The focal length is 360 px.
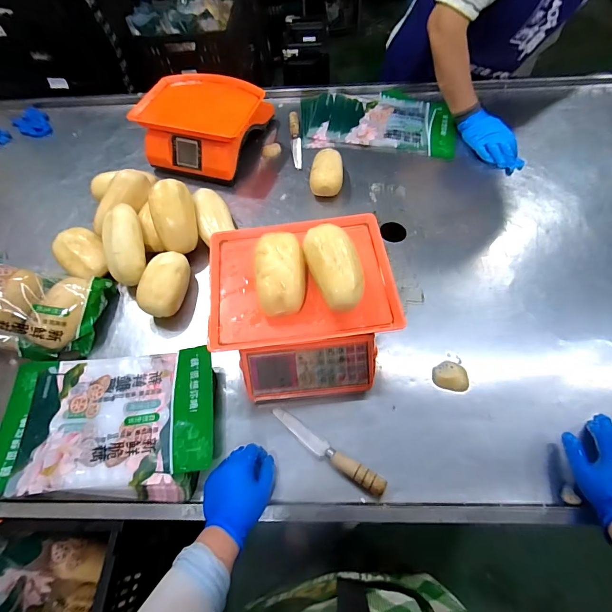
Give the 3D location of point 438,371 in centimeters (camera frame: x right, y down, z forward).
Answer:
(23.3, 11.5, 62.6)

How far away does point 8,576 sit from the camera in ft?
1.753

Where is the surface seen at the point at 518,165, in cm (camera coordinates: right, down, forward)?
(53.8, -35.8, 90.5)

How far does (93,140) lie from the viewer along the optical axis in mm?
1057

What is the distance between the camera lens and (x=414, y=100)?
3.471ft

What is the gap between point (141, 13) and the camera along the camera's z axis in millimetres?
1423

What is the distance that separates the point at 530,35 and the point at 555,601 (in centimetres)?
162.2

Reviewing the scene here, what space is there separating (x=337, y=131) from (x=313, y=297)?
0.629m

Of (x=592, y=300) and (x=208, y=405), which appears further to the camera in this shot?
(x=592, y=300)

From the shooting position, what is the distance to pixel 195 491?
542 millimetres

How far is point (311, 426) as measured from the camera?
588mm

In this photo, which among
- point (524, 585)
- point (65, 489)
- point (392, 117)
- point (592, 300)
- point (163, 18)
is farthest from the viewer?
point (163, 18)

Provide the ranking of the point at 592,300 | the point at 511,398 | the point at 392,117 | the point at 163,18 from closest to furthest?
the point at 511,398 → the point at 592,300 → the point at 392,117 → the point at 163,18

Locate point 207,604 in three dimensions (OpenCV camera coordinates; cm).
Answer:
(-10.3, 31.3, 37.4)

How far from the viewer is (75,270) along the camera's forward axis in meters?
0.721

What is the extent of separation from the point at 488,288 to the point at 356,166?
46.1 cm

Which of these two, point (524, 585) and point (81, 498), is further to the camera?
point (524, 585)

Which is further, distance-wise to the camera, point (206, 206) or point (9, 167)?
point (9, 167)

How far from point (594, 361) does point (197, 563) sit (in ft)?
2.289

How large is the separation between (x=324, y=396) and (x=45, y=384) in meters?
0.477

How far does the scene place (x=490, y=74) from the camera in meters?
1.037

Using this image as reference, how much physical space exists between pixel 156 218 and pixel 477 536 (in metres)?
1.457

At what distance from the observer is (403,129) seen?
0.985 metres
